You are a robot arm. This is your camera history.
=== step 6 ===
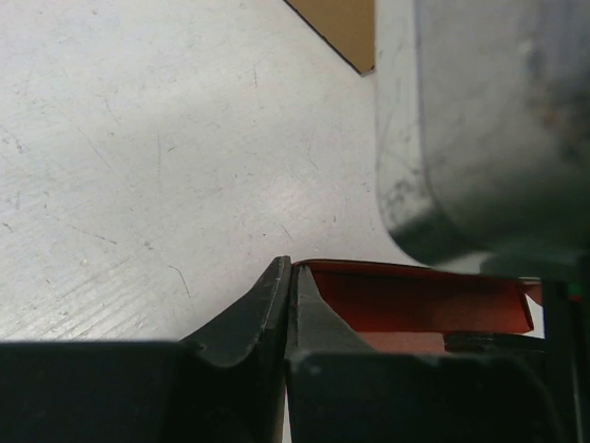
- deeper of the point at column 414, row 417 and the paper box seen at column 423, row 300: The paper box seen at column 423, row 300
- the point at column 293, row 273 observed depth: 13 centimetres
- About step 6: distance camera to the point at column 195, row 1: 28 centimetres
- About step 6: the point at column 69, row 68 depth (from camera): 24 centimetres
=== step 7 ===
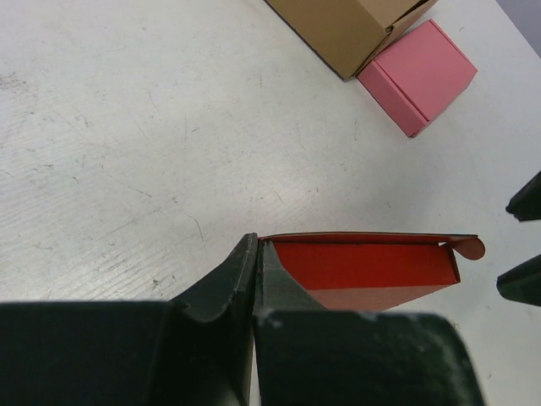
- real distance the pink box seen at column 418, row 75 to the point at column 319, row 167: 15 centimetres
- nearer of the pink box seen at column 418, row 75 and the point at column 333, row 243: The point at column 333, row 243
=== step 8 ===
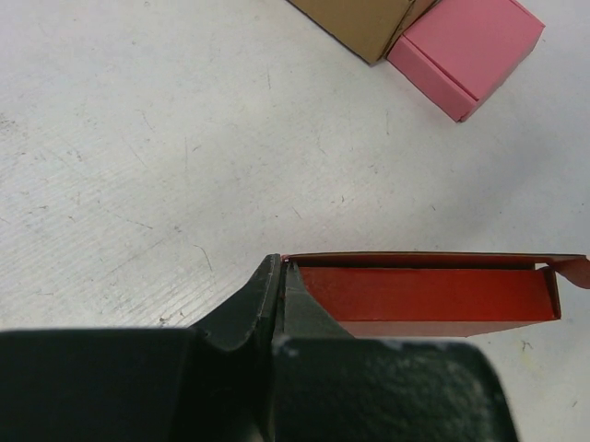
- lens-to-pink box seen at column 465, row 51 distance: 29 centimetres
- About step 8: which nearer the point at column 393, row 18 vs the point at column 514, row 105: The point at column 393, row 18
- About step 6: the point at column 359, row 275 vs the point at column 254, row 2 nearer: The point at column 359, row 275
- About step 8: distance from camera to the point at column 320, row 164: 27 centimetres
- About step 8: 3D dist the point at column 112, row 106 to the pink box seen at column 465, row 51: 28 centimetres
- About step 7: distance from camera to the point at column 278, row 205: 26 centimetres
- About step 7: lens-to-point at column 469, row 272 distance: 31 centimetres
